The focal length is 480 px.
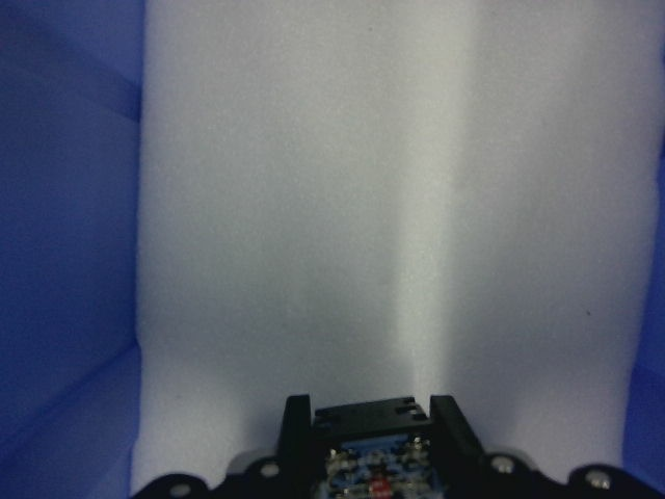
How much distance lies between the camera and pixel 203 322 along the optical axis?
6.77 inches

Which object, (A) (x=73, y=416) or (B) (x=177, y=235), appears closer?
(A) (x=73, y=416)

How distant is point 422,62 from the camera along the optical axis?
0.167 m

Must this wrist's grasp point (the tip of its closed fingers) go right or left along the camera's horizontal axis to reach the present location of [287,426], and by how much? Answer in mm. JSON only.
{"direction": "left", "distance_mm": 25}

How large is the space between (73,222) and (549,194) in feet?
0.501

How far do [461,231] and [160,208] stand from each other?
10.6 cm

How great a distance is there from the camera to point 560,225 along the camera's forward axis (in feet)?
0.570

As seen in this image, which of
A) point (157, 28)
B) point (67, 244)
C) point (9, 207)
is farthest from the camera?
point (157, 28)

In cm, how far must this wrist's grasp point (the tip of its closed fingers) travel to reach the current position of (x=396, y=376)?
2.3

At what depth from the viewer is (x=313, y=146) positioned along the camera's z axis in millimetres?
168

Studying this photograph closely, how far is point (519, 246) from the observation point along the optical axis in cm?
17.4

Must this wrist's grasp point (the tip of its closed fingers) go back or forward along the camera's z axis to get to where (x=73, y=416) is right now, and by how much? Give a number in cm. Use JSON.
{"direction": "back", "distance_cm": 3.0}

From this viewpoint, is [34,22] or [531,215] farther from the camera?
[531,215]

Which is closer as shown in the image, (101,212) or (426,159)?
(101,212)

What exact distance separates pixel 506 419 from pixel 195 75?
166mm

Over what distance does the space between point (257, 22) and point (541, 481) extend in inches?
6.22

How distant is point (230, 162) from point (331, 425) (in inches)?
3.64

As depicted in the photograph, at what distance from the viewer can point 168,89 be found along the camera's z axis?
0.536 ft

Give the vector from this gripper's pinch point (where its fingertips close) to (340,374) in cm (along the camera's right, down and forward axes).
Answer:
(-1.0, -1.2, 1.6)

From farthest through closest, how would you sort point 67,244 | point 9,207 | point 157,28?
1. point 157,28
2. point 67,244
3. point 9,207

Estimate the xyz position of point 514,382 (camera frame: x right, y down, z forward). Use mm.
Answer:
(67, 49, 179)

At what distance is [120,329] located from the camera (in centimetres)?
15.8

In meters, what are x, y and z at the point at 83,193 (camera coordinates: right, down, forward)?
(-0.068, -0.015, 0.130)

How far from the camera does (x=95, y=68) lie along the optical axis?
0.430 feet

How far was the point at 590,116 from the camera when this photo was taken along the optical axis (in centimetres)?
17.0

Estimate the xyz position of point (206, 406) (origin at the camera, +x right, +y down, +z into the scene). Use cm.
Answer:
(-4.6, 5.7, 17.4)

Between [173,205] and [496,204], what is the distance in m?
0.114
